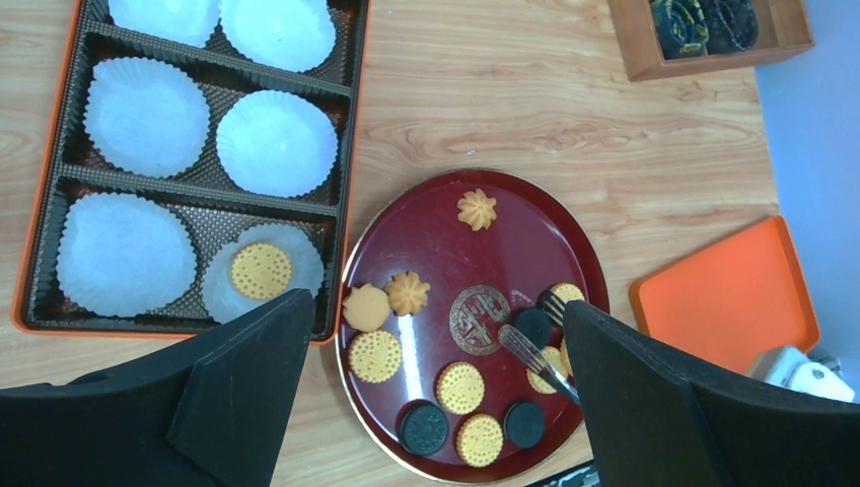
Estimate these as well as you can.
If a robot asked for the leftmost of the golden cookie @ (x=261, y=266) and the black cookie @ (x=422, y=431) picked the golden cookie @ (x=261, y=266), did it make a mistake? no
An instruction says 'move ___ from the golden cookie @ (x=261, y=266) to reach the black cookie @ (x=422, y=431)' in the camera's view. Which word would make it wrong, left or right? left
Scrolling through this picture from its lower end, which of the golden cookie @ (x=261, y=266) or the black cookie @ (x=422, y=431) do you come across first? the black cookie
